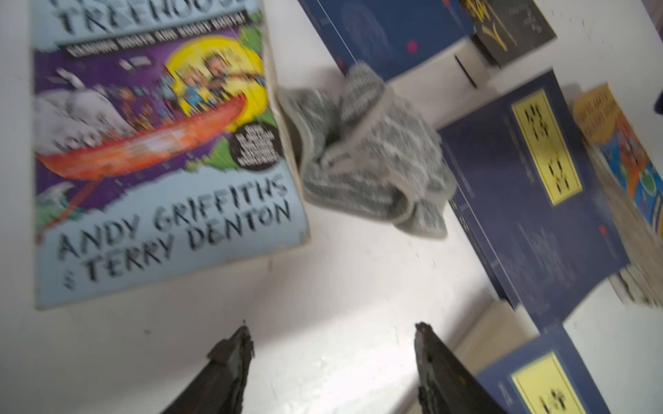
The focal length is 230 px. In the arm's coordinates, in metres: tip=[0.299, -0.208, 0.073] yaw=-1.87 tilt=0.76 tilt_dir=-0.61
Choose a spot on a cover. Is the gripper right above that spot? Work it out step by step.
Cover: at (166, 193)
Where the gripper would land: (303, 308)
Gap right in the image ≈ -0.081 m
Gap up in the image ≈ 0.062 m
Image right, in the arm's axes = (cos(yaw), sin(yaw)) = (cos(-1.87), sin(-1.87)) = (-0.295, -0.956)
Image up, in the arm's axes = (-sin(yaw), cos(yaw)) = (0.956, -0.295)
Move = gap right × image right + gap up × image up = -0.081 × (-0.295, -0.956) + 0.062 × (0.956, -0.295) = (0.083, 0.059) m
Target = tip + move = (0.299, -0.208) + (0.083, 0.059) = (0.382, -0.149) m
Length of the move = √(0.083² + 0.059²) = 0.102 m
Lined up (within 0.02 m)? 0.102 ≥ 0.02, so no
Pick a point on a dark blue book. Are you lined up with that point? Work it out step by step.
Dark blue book: at (530, 203)
Where the gripper would land: (303, 308)
Gap right in the image ≈ 0.203 m
Gap up in the image ≈ 0.076 m
Image right, in the arm's axes = (cos(yaw), sin(yaw)) = (cos(-1.87), sin(-1.87)) = (-0.295, -0.956)
Image up, in the arm's axes = (-sin(yaw), cos(yaw)) = (0.956, -0.295)
Move = gap right × image right + gap up × image up = 0.203 × (-0.295, -0.956) + 0.076 × (0.956, -0.295) = (0.013, -0.216) m
Target = tip + move = (0.299, -0.208) + (0.013, -0.216) = (0.312, -0.424) m
Length of the move = √(0.013² + (-0.216)²) = 0.216 m
Lined up (within 0.02 m)? 0.216 ≥ 0.02, so no
